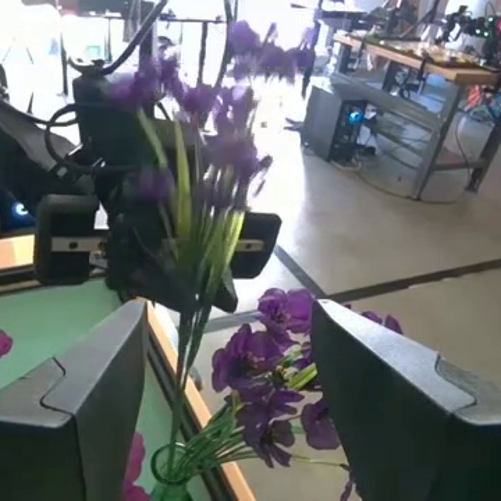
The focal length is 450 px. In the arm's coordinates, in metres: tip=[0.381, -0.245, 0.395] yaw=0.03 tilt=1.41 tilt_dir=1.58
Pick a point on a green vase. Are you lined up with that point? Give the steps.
Green vase: pixel (170, 479)
Spot straight below the gripper: below the picture
Error right in the picture ~ -0.001 m
Error up in the picture ~ 0.131 m
Picture right, in the arm's axes = (cos(yaw), sin(yaw)) = (cos(0.03), sin(0.03)) = (1.000, 0.030)
Picture up, in the arm's axes = (-sin(yaw), cos(yaw)) = (-0.030, 1.000)
Move = error right * picture right + error up * picture up = -0.001 * (1.000, 0.030) + 0.131 * (-0.030, 1.000) = (-0.005, 0.131) m
Target = tip + move = (0.381, -0.245) + (-0.005, 0.131) = (0.376, -0.114) m
Distance to move = sqrt((-0.005)**2 + 0.131**2) = 0.131 m
Lined up (within 0.02 m)? 0.131 >= 0.02, so no
